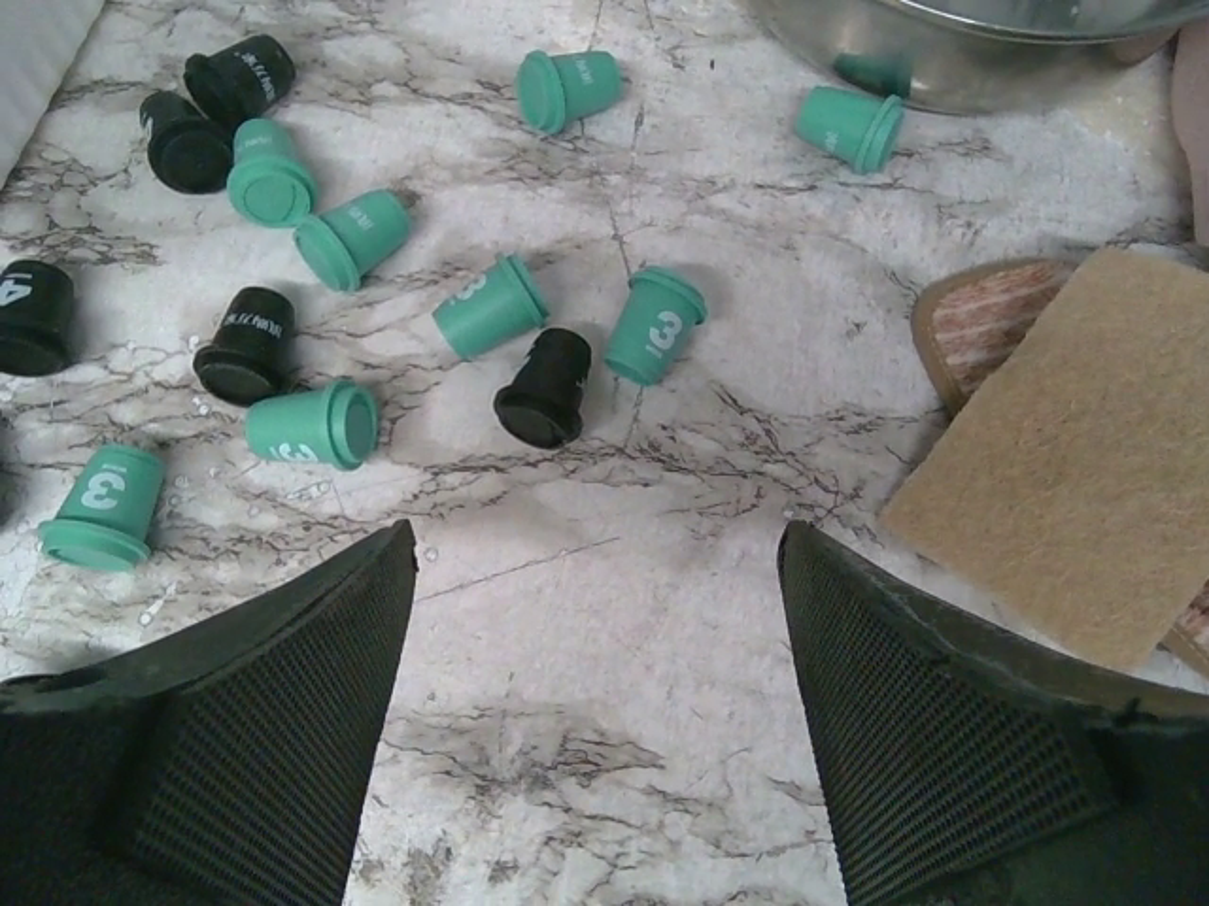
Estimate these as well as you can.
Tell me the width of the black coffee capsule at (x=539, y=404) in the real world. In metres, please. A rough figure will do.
0.03m wide.
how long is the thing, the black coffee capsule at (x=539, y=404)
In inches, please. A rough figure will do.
Probably 2in.
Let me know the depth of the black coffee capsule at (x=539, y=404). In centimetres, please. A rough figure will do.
The camera is 28cm from the black coffee capsule at (x=539, y=404).
